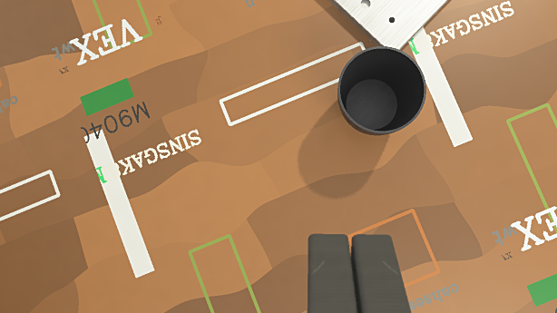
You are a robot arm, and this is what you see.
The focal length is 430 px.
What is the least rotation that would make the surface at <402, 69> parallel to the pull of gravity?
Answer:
~4 degrees.
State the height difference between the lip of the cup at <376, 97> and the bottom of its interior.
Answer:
~5.5 cm.
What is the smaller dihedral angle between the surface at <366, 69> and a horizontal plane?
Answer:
~81 degrees.
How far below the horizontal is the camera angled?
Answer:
~84 degrees.
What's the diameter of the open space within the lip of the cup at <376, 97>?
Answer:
~4.8 cm.
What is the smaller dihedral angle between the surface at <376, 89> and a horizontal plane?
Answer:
~0 degrees.
